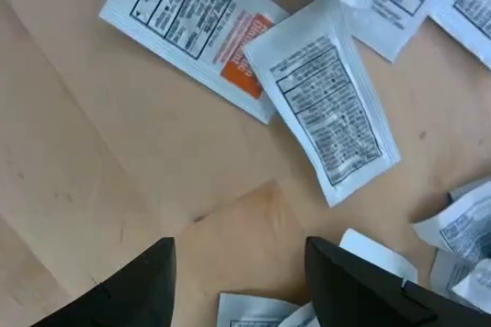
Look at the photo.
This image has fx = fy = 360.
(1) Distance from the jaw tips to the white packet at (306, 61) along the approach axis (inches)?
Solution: Roughly 1.1in
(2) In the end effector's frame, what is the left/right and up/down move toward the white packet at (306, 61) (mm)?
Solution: Right by 19mm and up by 56mm
